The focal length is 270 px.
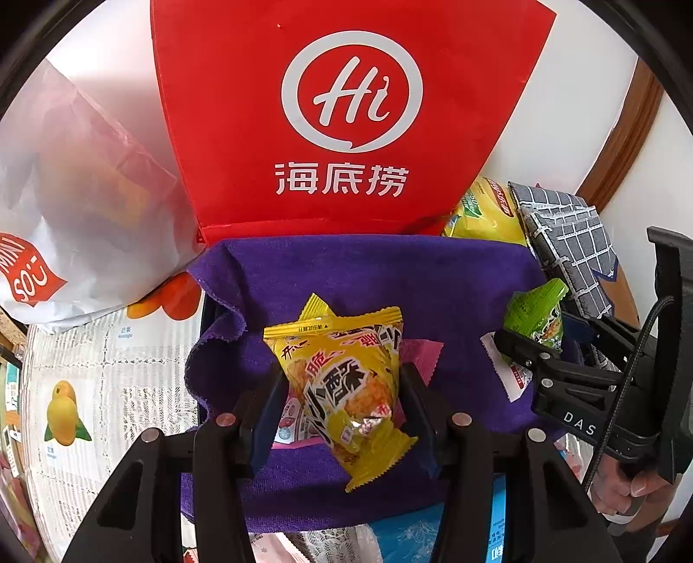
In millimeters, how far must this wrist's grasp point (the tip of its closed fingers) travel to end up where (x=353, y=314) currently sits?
93

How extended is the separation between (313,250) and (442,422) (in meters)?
0.172

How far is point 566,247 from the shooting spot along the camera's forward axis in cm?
27.9

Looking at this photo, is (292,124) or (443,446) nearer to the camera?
(443,446)

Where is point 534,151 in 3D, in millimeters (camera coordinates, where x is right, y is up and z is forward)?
(312, 241, 295)

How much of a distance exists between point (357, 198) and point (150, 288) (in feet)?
0.650

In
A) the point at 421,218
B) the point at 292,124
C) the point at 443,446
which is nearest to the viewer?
the point at 443,446

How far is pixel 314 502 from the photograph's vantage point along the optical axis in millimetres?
131

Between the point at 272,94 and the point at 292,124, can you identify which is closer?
the point at 272,94

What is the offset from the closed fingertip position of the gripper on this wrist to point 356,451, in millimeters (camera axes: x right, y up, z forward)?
(6, -21, -44)

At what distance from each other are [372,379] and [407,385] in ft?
0.053

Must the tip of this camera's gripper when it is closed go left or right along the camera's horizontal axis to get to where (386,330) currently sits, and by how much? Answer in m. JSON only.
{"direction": "right", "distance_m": 0.022}

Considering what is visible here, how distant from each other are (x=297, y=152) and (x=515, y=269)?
25.0 cm

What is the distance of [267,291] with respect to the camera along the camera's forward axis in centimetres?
21.7

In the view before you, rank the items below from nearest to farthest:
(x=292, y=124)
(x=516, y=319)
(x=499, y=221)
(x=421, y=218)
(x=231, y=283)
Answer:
1. (x=292, y=124)
2. (x=516, y=319)
3. (x=231, y=283)
4. (x=421, y=218)
5. (x=499, y=221)

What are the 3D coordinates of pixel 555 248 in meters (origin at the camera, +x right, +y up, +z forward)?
(0.242, 0.059, 0.225)

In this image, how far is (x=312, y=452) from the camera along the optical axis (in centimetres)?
15.9

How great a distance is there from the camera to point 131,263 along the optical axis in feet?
0.524

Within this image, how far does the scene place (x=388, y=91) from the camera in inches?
4.67

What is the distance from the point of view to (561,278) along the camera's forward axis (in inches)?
8.84

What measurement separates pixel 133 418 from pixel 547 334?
12.83 inches

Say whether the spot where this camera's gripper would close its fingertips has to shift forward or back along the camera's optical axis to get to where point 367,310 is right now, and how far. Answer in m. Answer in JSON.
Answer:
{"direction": "forward", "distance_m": 0.093}

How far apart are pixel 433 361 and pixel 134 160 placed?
0.265 m

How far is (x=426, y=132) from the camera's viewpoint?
14.5cm

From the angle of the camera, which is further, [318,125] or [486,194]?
[486,194]

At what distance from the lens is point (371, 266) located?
234 mm

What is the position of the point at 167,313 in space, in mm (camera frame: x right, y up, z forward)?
(-153, -11, 198)
